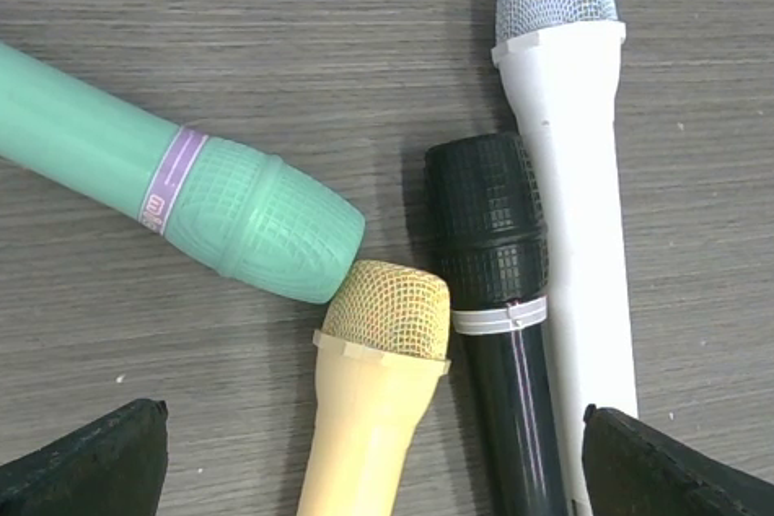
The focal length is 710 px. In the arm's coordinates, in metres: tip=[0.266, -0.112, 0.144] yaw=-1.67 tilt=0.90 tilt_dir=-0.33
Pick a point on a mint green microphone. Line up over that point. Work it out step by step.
Mint green microphone: at (238, 209)
Spot straight below the gripper: (283, 371)
Offset right in the picture ≈ -0.021 m
Offset up in the picture ≈ 0.055 m
Picture right, in the arm's axes = (cos(yaw), sin(yaw)) = (cos(-1.67), sin(-1.67)) = (-0.099, -0.995)
Picture up, in the arm's axes = (-sin(yaw), cos(yaw)) = (0.995, -0.099)
Move = offset right · picture right + offset up · picture up = -0.021 · (-0.099, -0.995) + 0.055 · (0.995, -0.099) = (0.057, 0.015) m
New position = tip + move = (0.266, -0.112) + (0.057, 0.015) = (0.323, -0.097) m
Length of the move = √(0.057² + 0.015²) = 0.059 m
Lined up before the move (within 0.02 m)? 0.059 ≥ 0.02, so no
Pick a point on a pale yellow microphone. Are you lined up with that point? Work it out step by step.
Pale yellow microphone: at (382, 339)
Spot straight below the gripper: (283, 371)
Offset right in the picture ≈ 0.027 m
Offset up in the picture ≈ 0.013 m
Picture right, in the arm's axes = (cos(yaw), sin(yaw)) = (cos(-1.67), sin(-1.67)) = (-0.099, -0.995)
Picture up, in the arm's axes = (-sin(yaw), cos(yaw)) = (0.995, -0.099)
Move = offset right · picture right + offset up · picture up = 0.027 · (-0.099, -0.995) + 0.013 · (0.995, -0.099) = (0.010, -0.028) m
New position = tip + move = (0.266, -0.112) + (0.010, -0.028) = (0.276, -0.140) m
Length of the move = √(0.010² + (-0.028)²) = 0.030 m
Lined up (within 0.02 m)? 0.030 ≥ 0.02, so no
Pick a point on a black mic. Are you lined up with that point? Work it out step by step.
Black mic: at (483, 189)
Spot straight below the gripper: (283, 371)
Offset right in the picture ≈ 0.064 m
Offset up in the picture ≈ 0.066 m
Picture right, in the arm's axes = (cos(yaw), sin(yaw)) = (cos(-1.67), sin(-1.67)) = (-0.099, -0.995)
Picture up, in the arm's axes = (-sin(yaw), cos(yaw)) = (0.995, -0.099)
Move = offset right · picture right + offset up · picture up = 0.064 · (-0.099, -0.995) + 0.066 · (0.995, -0.099) = (0.059, -0.070) m
New position = tip + move = (0.266, -0.112) + (0.059, -0.070) = (0.325, -0.182) m
Length of the move = √(0.059² + (-0.070)²) = 0.092 m
Lined up (within 0.02 m)? 0.092 ≥ 0.02, so no
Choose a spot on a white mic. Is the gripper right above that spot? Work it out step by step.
White mic: at (559, 30)
Spot straight below the gripper: (283, 371)
Offset right in the picture ≈ 0.089 m
Offset up in the picture ≈ 0.122 m
Picture right, in the arm's axes = (cos(yaw), sin(yaw)) = (cos(-1.67), sin(-1.67)) = (-0.099, -0.995)
Picture up, in the arm's axes = (-sin(yaw), cos(yaw)) = (0.995, -0.099)
Move = offset right · picture right + offset up · picture up = 0.089 · (-0.099, -0.995) + 0.122 · (0.995, -0.099) = (0.113, -0.101) m
New position = tip + move = (0.266, -0.112) + (0.113, -0.101) = (0.379, -0.213) m
Length of the move = √(0.113² + (-0.101)²) = 0.152 m
Lined up (within 0.02 m)? 0.152 ≥ 0.02, so no
